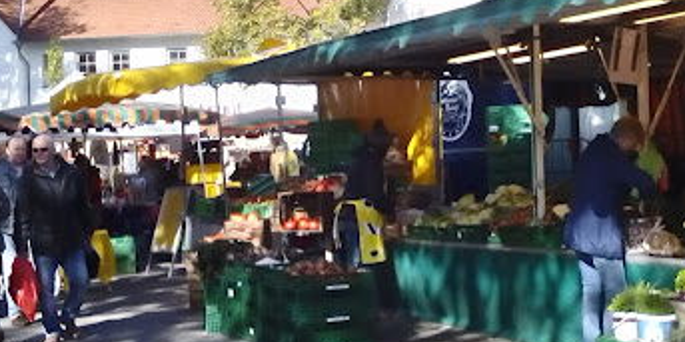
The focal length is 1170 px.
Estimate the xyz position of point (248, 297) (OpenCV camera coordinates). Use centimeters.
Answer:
(-87, 117, 1097)

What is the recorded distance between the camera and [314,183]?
572 inches

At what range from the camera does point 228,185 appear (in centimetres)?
1847

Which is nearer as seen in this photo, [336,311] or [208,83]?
[336,311]

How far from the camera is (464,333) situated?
10825mm

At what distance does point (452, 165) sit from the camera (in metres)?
15.3

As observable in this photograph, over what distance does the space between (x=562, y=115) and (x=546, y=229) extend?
314 inches

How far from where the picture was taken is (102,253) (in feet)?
48.4

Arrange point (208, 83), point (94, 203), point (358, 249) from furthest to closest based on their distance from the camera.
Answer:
point (94, 203) > point (208, 83) > point (358, 249)

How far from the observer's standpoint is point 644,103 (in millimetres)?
11787

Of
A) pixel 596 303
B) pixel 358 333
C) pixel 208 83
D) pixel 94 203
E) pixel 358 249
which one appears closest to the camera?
pixel 596 303

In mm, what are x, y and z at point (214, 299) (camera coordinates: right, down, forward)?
(-1257, 1260, 11623)

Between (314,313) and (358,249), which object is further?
(358,249)

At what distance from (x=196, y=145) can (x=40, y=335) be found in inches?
213

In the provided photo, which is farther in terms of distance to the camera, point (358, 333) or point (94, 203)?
point (94, 203)

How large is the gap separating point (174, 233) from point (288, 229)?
377 cm

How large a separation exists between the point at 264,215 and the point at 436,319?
4093 mm

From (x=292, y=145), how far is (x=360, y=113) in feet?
59.0

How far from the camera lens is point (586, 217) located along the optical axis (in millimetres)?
8422

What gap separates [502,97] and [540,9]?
738 cm

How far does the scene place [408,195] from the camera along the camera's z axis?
13673 mm

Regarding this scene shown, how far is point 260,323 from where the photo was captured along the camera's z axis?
422 inches

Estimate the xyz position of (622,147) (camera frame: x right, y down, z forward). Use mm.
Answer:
(2054, -176, 8509)
